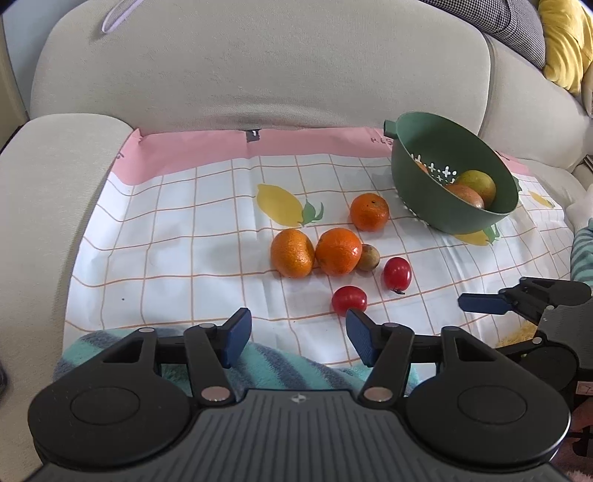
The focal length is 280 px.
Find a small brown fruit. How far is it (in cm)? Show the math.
Location: (369, 258)
Edge pixels: (366, 271), (373, 246)
Apparent size = √((373 − 366)² + (271 − 246)²) = 26 px
True size ≈ 2.6 cm
Distance from the camera = focal length × true size ÷ apparent size = 280 × 2.6 ÷ 26 = 28.0 cm
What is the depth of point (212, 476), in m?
0.04
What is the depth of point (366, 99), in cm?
44.3
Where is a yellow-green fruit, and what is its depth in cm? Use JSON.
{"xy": [476, 180], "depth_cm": 31.6}
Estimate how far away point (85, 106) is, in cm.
32.8
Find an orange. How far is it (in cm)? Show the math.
Location: (338, 250)
Edge pixels: (330, 275), (346, 228)
Apparent size = √((346 − 330)² + (275 − 228)²) = 50 px
True size ≈ 4.7 cm
Distance from the camera = focal length × true size ÷ apparent size = 280 × 4.7 ÷ 50 = 26.3 cm
